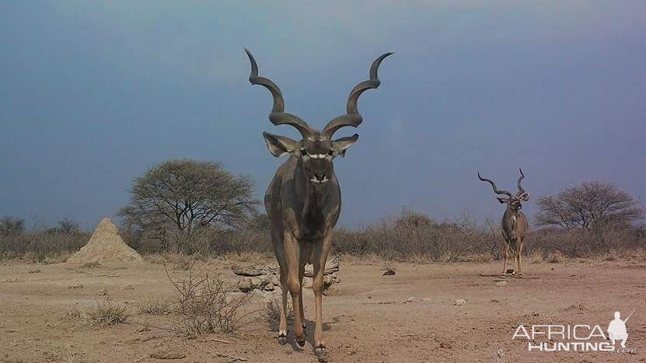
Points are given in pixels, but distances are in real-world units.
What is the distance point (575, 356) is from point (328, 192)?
3039mm

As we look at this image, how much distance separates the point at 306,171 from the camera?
579 centimetres

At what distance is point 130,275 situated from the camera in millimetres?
17109

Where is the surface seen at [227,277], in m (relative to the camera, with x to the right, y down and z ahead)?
(-2.80, 2.82, 15.85)

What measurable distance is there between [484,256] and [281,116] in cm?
1984

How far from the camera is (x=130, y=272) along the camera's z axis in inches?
715

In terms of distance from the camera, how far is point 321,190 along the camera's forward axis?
5.92m

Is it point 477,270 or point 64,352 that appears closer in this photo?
point 64,352

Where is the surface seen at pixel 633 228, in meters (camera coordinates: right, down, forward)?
(19.51, 2.98, 34.00)

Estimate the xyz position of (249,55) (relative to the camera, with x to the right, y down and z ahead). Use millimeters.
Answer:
(-953, -1625, 6992)

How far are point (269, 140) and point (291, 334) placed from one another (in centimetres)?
262

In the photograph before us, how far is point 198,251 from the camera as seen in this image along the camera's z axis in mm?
25172

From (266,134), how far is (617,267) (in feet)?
56.4

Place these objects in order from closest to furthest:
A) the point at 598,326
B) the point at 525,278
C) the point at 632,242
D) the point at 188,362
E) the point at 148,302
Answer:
the point at 188,362, the point at 598,326, the point at 148,302, the point at 525,278, the point at 632,242

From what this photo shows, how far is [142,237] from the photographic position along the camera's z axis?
3009 centimetres

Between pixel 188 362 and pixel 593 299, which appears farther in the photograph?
pixel 593 299

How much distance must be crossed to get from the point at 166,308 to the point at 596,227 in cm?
2770

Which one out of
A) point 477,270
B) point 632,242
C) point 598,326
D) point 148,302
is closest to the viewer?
point 598,326

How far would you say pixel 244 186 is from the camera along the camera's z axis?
1278 inches

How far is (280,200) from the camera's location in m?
6.75

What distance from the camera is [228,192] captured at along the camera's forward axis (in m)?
31.6

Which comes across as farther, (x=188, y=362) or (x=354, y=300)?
(x=354, y=300)

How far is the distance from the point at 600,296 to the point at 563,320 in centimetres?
346
